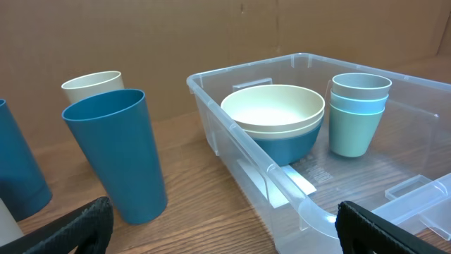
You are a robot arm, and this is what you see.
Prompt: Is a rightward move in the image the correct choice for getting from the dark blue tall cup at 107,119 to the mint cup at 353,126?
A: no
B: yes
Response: B: yes

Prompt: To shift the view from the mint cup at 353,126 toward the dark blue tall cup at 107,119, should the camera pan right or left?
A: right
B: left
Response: B: left

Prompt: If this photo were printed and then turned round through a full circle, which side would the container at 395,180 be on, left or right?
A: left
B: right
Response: B: right

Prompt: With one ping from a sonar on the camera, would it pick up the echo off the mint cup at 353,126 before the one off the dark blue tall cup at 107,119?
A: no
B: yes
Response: A: no

